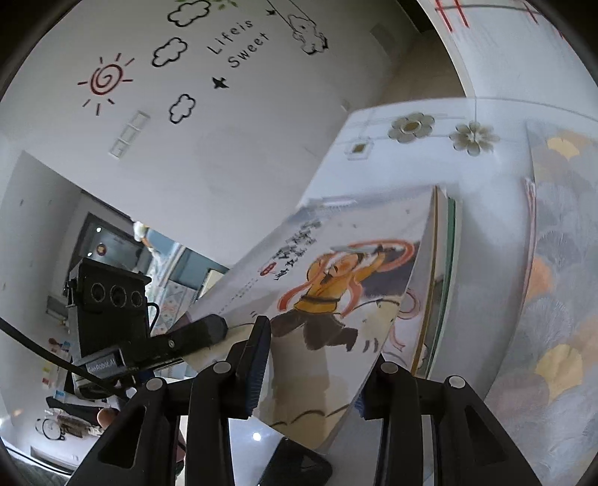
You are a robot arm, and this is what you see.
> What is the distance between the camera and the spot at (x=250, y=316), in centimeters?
I'd say 14.4 centimeters.
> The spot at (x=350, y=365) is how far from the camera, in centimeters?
Looks like 9.2 centimeters.
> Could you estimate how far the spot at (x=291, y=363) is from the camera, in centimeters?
10.7 centimeters, roughly.
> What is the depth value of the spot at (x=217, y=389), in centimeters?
6.5 centimeters from the camera.
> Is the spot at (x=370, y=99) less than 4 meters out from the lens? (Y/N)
Y
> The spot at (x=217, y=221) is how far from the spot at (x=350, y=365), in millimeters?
That's roughly 1176 millimeters.
